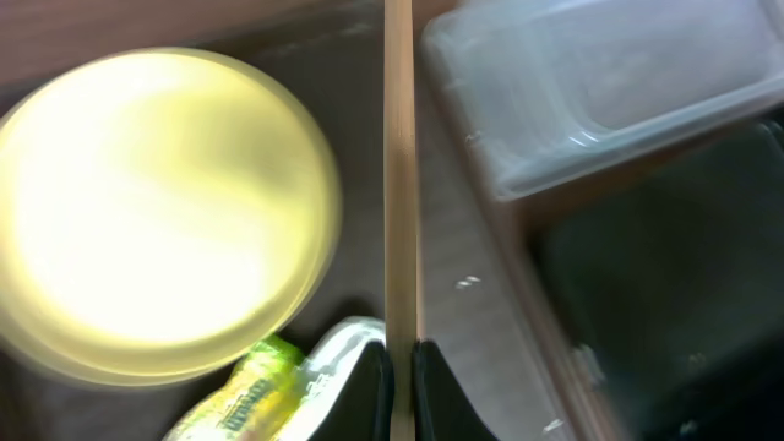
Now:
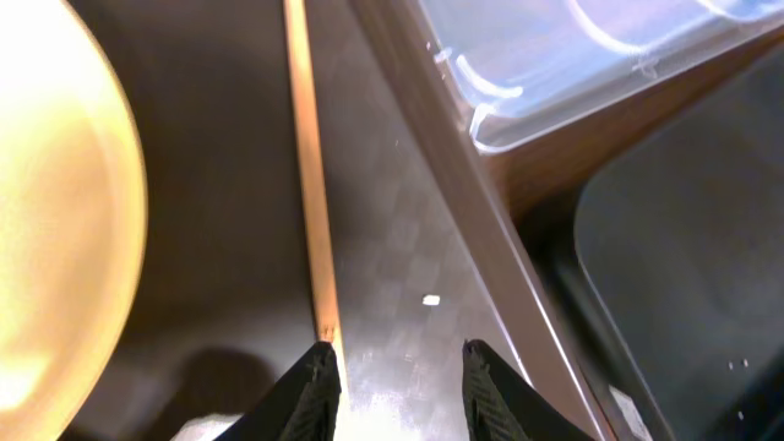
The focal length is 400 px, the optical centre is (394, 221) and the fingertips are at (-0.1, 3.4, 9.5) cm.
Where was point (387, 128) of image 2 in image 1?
[445, 183]
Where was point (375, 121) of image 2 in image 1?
[439, 178]
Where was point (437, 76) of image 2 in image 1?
[476, 154]
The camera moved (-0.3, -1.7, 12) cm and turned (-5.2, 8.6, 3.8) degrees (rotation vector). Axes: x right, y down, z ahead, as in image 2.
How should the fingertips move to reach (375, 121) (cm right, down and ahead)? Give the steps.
Match in image 1: (439, 178)
Lens distortion: small
With the camera's turn undone = (439, 178) rotated by (5.2, -8.6, -3.8) degrees = (375, 140)
Shift in y = 140 − 121 = 19 px
Pixels from centre = 140 − 221 = -81 px
Depth = (focal length × move down − pixels from centre × move ahead) ÷ shift = (400 × (-1.7) − (-81) × 12) ÷ 19 = (-680 − (-972)) ÷ 19 = 292 ÷ 19 = 15.4 cm
Right of the camera = (x − centre x) × depth ÷ focal length = (375 − 394) × 15.4 ÷ 400 = -0.7 cm
Down from the camera = (y − centre y) × depth ÷ focal length = (121 − 221) × 15.4 ÷ 400 = -3.9 cm
Offset = (right, down, depth) − fingertips = (-0.7, -3.9, 15.4) − (-0.1, 3.4, 9.5) = (-0.6, -7.3, 5.9) cm
Between the fingers? no
